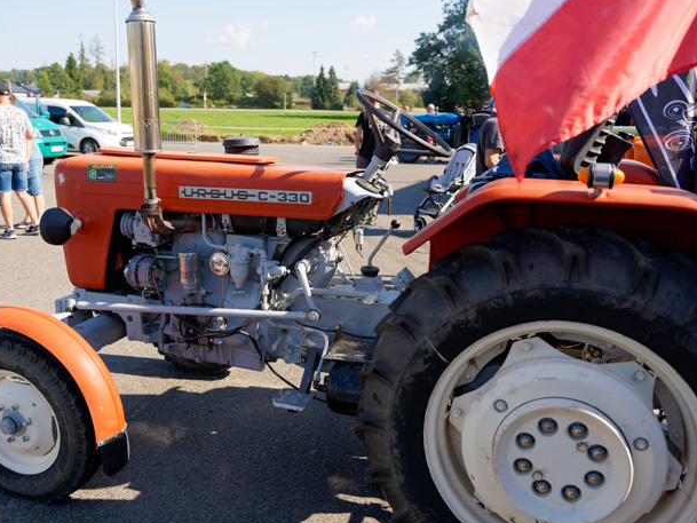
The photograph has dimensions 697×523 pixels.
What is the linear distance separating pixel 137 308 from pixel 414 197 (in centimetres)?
889

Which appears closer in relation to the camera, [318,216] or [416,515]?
[416,515]

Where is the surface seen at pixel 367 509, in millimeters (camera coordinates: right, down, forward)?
(78, 1017, 2624)

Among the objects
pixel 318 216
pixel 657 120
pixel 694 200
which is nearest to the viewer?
pixel 694 200

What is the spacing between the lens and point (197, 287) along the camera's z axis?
3.03 metres

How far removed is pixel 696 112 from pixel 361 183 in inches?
51.5

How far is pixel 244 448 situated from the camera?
3.08m

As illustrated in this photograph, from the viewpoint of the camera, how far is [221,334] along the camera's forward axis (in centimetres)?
299

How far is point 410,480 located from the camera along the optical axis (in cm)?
205

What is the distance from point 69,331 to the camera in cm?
259

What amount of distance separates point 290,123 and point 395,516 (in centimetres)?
4638

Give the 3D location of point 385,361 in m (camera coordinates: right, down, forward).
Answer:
(0.12, 0.32, 2.03)

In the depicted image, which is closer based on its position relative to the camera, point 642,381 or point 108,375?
point 642,381

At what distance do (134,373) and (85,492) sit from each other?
1.31 meters

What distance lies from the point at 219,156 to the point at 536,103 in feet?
5.53

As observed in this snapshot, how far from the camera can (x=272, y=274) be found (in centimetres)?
285

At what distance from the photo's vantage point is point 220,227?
2.99 m

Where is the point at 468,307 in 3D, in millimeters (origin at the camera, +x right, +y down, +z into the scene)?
(358, 137, 1920)

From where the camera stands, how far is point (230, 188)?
2.83 m

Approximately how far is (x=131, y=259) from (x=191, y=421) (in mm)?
914

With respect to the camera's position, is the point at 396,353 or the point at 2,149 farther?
the point at 2,149

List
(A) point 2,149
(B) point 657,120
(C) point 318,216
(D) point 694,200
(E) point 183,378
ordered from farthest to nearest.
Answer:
(A) point 2,149, (E) point 183,378, (C) point 318,216, (B) point 657,120, (D) point 694,200

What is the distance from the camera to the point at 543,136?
5.95 feet
